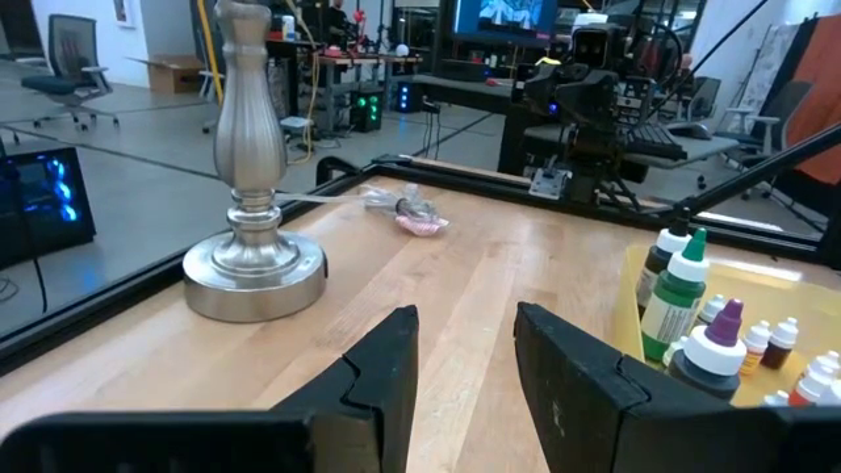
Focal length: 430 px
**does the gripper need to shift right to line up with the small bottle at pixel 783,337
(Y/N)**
Y

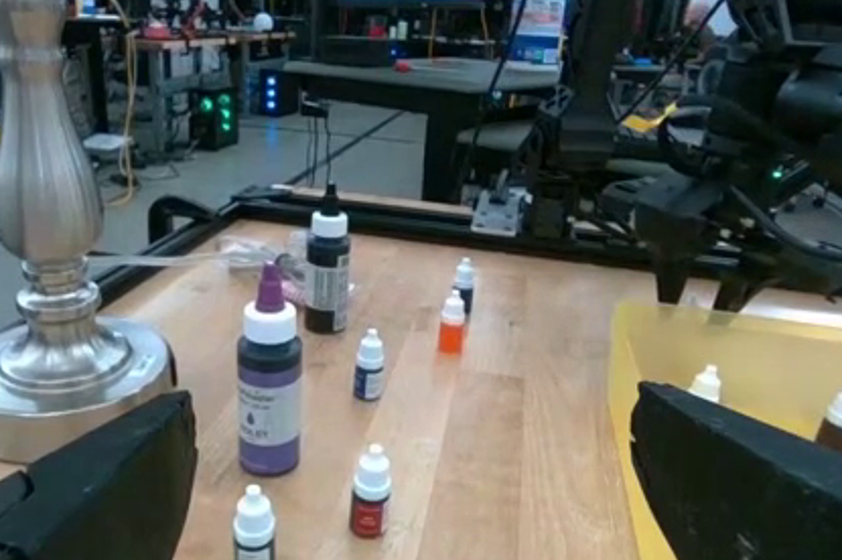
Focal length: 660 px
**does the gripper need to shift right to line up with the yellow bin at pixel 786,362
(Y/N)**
Y

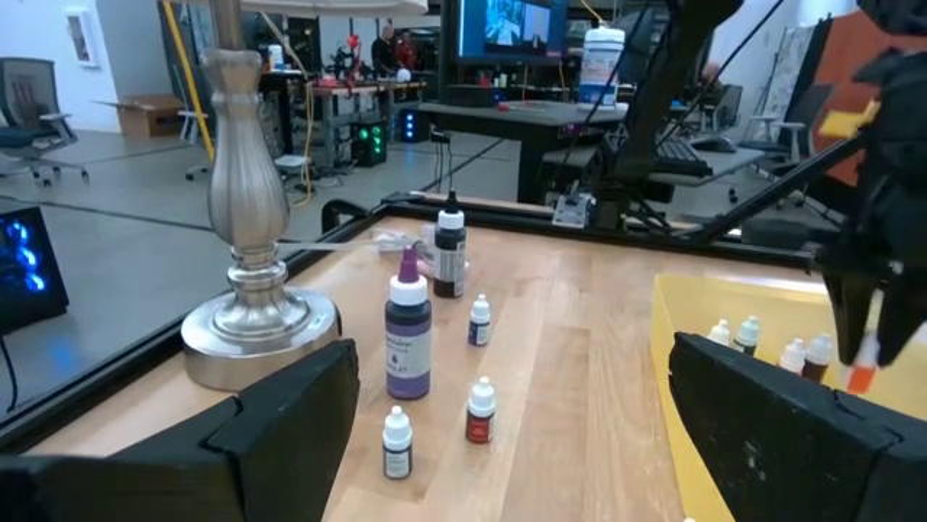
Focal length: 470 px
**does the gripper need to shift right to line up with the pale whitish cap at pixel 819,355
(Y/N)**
Y

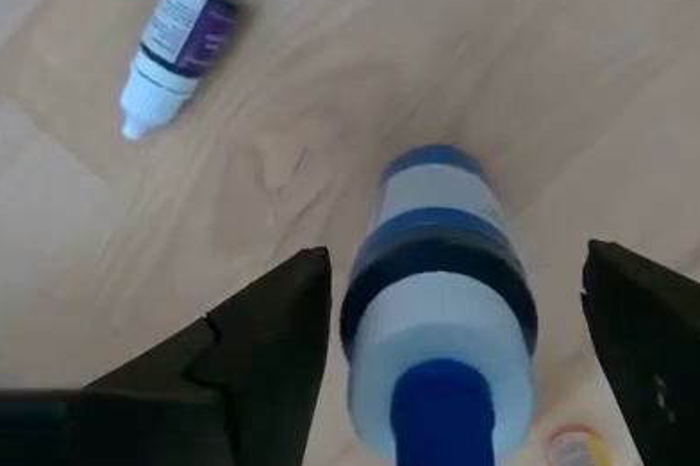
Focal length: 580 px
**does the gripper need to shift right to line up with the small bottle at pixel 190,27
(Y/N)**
N

